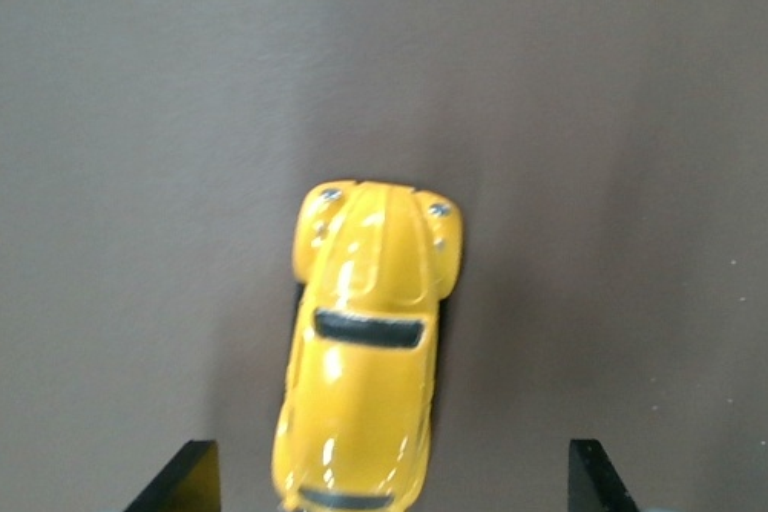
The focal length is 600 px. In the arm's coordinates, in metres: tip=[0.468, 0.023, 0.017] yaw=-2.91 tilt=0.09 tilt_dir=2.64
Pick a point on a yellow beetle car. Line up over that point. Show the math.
Yellow beetle car: at (377, 246)
Where the gripper would land: (395, 450)
Error right in the picture ≈ -0.003 m
Error up in the picture ≈ 0.056 m
Picture right, in the arm's axes = (cos(yaw), sin(yaw)) = (cos(-2.91), sin(-2.91)) = (-0.973, -0.230)
Picture up, in the arm's axes = (-sin(yaw), cos(yaw)) = (0.230, -0.973)
Move = error right · picture right + error up · picture up = -0.003 · (-0.973, -0.230) + 0.056 · (0.230, -0.973) = (0.016, -0.054) m
Goal = tip + move = (0.468, 0.023) + (0.016, -0.054) = (0.484, -0.031) m
Distance to move = √(0.016² + (-0.054)²) = 0.056 m
Lined up to begin with (within 0.02 m)? 0.056 ≥ 0.02, so no
